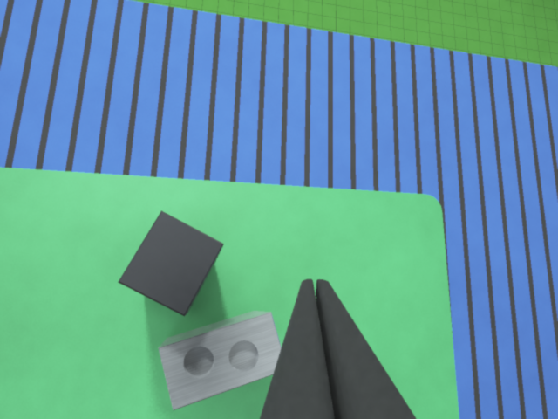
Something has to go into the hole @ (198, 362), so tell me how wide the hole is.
0.7 inches
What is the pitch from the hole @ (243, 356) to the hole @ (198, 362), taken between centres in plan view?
1.0 inches
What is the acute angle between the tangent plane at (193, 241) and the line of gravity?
90 deg
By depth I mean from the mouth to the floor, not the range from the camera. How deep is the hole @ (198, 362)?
0.4 inches
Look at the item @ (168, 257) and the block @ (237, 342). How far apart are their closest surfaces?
0.5 inches
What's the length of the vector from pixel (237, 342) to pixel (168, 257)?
2.8 inches
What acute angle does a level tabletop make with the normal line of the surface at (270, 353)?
90 deg
